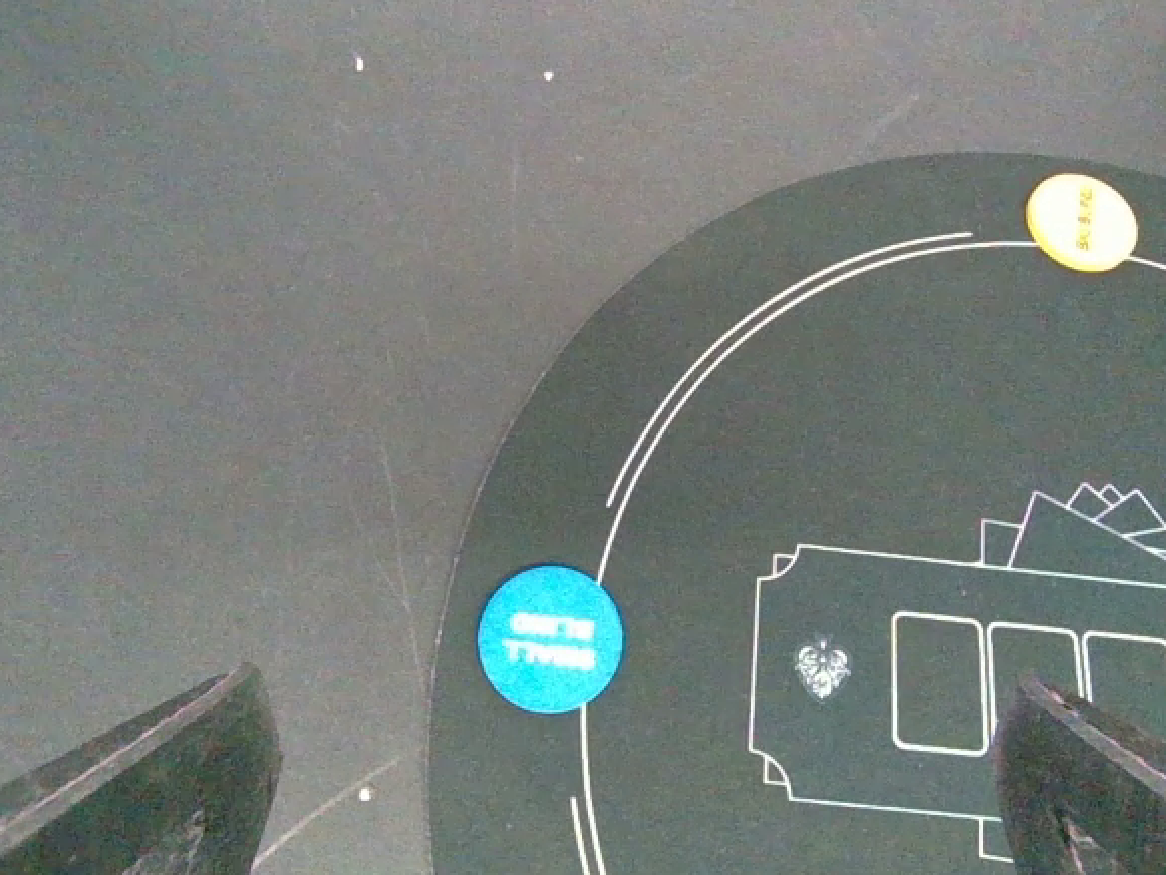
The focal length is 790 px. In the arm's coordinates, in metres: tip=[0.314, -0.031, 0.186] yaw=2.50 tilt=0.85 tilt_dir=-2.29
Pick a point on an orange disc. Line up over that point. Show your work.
Orange disc: pixel (1080, 221)
Going straight down, the gripper lands at: (596, 757)
Error right in the picture ≈ 0.209 m
Error up in the picture ≈ 0.223 m
Picture right, in the arm's axes = (cos(yaw), sin(yaw)) = (cos(2.50), sin(2.50)) = (-0.801, 0.598)
Picture up, in the arm's axes = (-sin(yaw), cos(yaw)) = (-0.598, -0.801)
Move = error right × picture right + error up × picture up = 0.209 × (-0.801, 0.598) + 0.223 × (-0.598, -0.801) = (-0.301, -0.054) m
New position = tip + move = (0.314, -0.031) + (-0.301, -0.054) = (0.013, -0.085) m
Distance to move = √((-0.301)² + (-0.054)²) = 0.306 m
Lined up before moving (within 0.02 m)? 0.306 ≥ 0.02, so no
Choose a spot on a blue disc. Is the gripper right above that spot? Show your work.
Blue disc: pixel (552, 639)
Going straight down, the gripper lands at: (596, 757)
Error right in the picture ≈ -0.015 m
Error up in the picture ≈ 0.037 m
Picture right, in the arm's axes = (cos(yaw), sin(yaw)) = (cos(2.50), sin(2.50)) = (-0.801, 0.598)
Picture up, in the arm's axes = (-sin(yaw), cos(yaw)) = (-0.598, -0.801)
Move = error right × picture right + error up × picture up = -0.015 × (-0.801, 0.598) + 0.037 × (-0.598, -0.801) = (-0.010, -0.039) m
New position = tip + move = (0.314, -0.031) + (-0.010, -0.039) = (0.304, -0.070) m
Distance to move = √((-0.010)² + (-0.039)²) = 0.040 m
Lined up (within 0.02 m)? 0.040 ≥ 0.02, so no
